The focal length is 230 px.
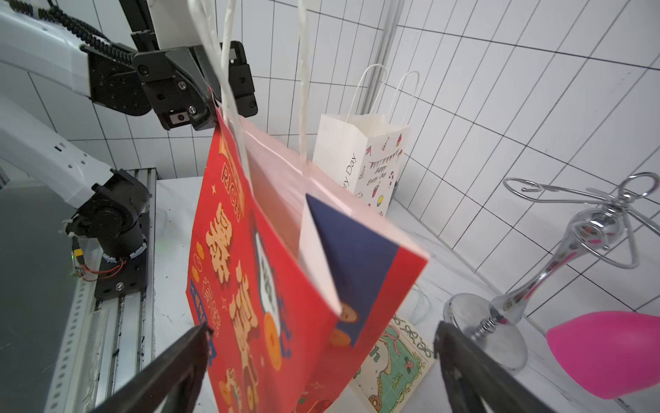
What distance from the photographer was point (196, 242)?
0.223 metres

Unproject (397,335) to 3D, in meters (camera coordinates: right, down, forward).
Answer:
(0.142, 0.222, 0.427)

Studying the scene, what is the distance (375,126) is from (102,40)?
0.482 metres

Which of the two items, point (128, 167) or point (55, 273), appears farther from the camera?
point (128, 167)

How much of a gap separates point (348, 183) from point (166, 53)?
34.9 cm

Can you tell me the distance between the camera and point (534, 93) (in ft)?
1.570

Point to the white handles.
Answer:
(303, 71)

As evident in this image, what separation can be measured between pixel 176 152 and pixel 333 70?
0.541 meters

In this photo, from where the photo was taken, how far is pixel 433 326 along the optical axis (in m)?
0.456

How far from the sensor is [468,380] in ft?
0.252

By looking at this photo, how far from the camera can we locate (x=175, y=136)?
0.650 meters

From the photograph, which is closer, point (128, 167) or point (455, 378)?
point (455, 378)

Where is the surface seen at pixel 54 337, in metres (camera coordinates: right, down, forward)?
(-0.380, 0.175, 0.329)

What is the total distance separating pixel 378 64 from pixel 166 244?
804mm

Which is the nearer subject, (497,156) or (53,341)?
(53,341)

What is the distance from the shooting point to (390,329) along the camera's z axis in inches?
17.05

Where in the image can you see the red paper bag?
[250,268]

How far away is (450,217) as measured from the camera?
0.676 metres

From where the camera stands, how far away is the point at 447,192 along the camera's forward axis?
2.210 feet
